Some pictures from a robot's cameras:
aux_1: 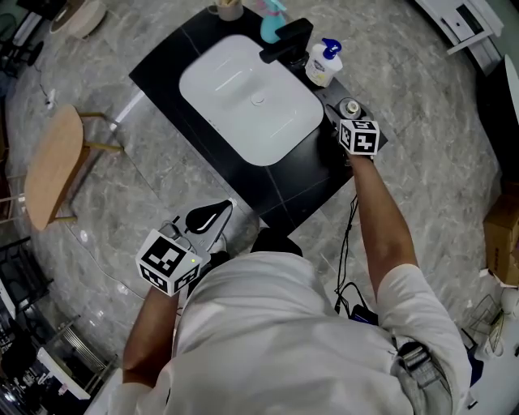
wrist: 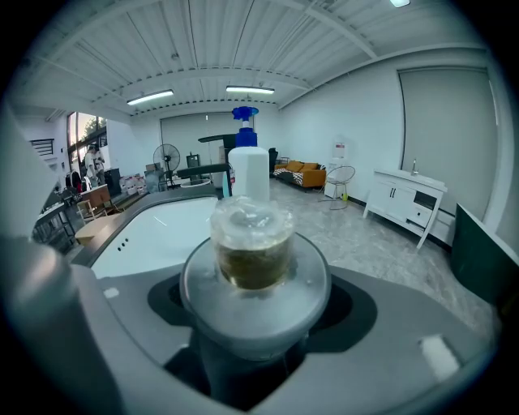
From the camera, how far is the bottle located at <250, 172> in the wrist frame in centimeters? 14
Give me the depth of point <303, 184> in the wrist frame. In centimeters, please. 282
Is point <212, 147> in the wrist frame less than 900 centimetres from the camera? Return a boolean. True
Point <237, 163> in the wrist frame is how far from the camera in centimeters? 15
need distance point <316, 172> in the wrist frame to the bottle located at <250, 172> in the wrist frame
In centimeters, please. 310
